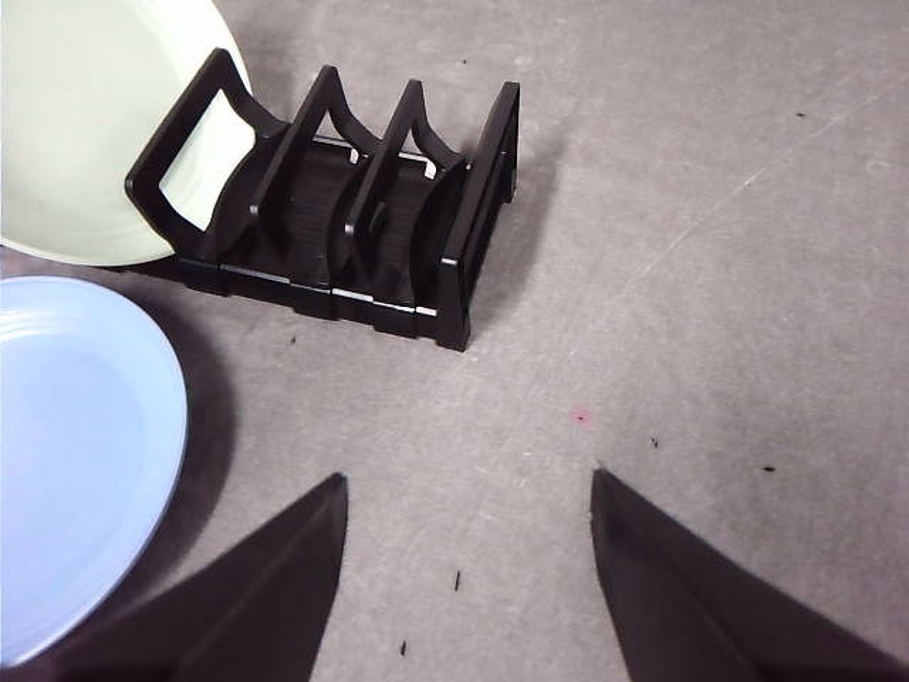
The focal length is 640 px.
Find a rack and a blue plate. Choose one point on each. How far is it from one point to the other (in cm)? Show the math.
Rack: pixel (351, 228), depth ≈ 28.8 cm
Blue plate: pixel (93, 391), depth ≈ 32.5 cm
Difference across the image ≈ 15.7 cm
Depth difference = 32.5 - 28.8 = 3.7 cm
Total distance = sqrt(difference across the image^2 + depth difference^2) = sqrt(15.7^2 + 3.7^2) = 16.1 cm
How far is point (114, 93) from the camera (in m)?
0.356
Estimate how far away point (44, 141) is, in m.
0.333
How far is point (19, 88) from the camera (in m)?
0.326
